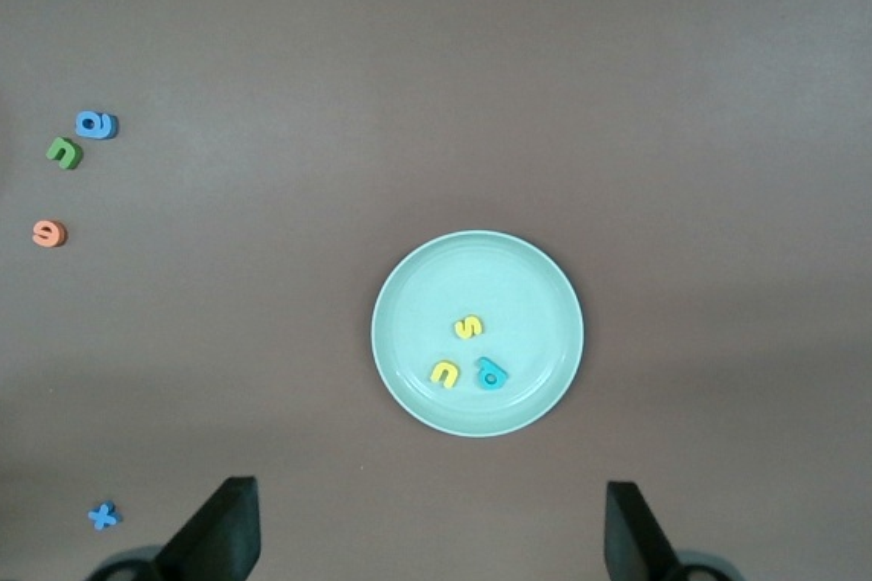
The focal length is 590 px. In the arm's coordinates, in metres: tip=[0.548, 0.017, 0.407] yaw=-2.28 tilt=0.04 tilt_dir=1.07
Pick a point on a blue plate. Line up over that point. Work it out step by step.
Blue plate: at (494, 278)
Spot straight below the gripper: (476, 290)
Offset right in the picture ≈ 0.018 m
Offset up in the picture ≈ 0.011 m
Picture right, in the arm's axes = (cos(yaw), sin(yaw)) = (cos(-2.28), sin(-2.28)) = (-0.651, -0.759)
Picture up, in the arm's axes = (-sin(yaw), cos(yaw)) = (0.759, -0.651)
Move = offset right × picture right + offset up × picture up = 0.018 × (-0.651, -0.759) + 0.011 × (0.759, -0.651) = (-0.003, -0.021) m
New position = tip + move = (0.548, 0.017) + (-0.003, -0.021) = (0.545, -0.004) m
Length of the move = √((-0.003)² + (-0.021)²) = 0.021 m
Lined up before moving (within 0.02 m)? 0.021 ≥ 0.02, so no
